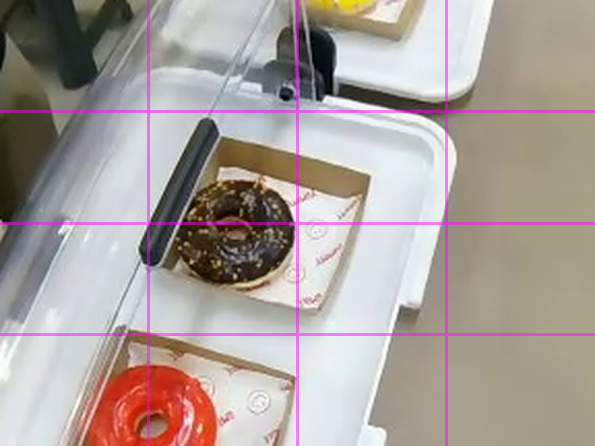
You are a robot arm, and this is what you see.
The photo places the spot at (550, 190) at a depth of 63 centimeters.
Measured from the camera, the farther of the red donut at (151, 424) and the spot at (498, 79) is the spot at (498, 79).
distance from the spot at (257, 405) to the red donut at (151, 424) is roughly 8 centimeters
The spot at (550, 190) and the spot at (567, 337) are 14 centimeters apart.
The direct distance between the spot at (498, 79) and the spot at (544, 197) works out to 14 centimeters.
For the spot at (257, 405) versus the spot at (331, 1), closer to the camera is the spot at (257, 405).
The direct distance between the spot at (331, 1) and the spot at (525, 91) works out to 21 centimeters.
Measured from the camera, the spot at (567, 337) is 56 centimeters away.
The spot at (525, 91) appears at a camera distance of 69 centimeters.
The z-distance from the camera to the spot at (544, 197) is 63 centimeters.
